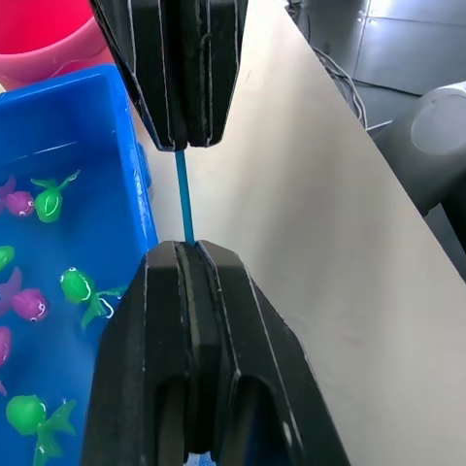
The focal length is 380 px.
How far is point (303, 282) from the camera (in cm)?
21.1
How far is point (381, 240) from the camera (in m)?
0.22
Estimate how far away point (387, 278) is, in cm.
20.5
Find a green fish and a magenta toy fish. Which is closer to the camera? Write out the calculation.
Green fish: at (25, 412), depth ≈ 17.7 cm
Magenta toy fish: at (29, 303), depth ≈ 21.1 cm
Compare the depths: 17.7 < 21.1
Answer: green fish
